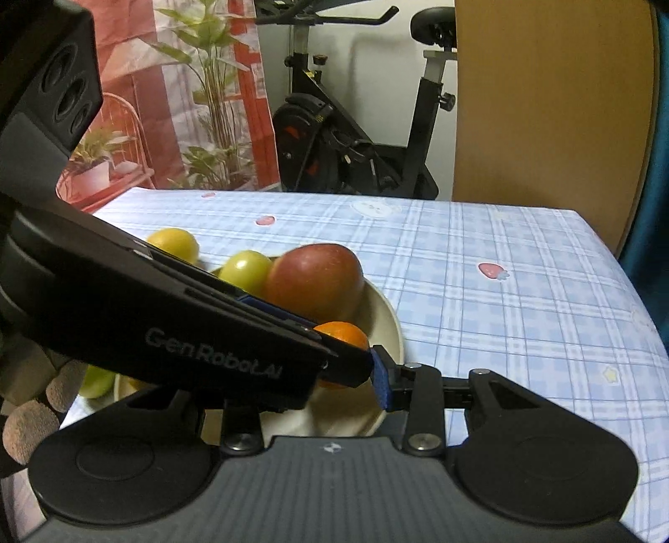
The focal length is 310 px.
Tell me the distance between the camera and the spot at pixel (248, 156).
Answer:
44.8 inches or so.
Check: the spot at pixel (427, 240) nearer than 6 inches to camera? (yes/no)
Answer:
no
Camera-to-spot at pixel (590, 192) range?
Answer:
12.5 inches from the camera.
Work out how far the spot at pixel (502, 304) is from the camera's viewpoint.
Answer:
Close to 9.0 inches.
distance from camera to the spot at pixel (494, 417)?
Answer:
Roughly 2.4 inches from the viewpoint.
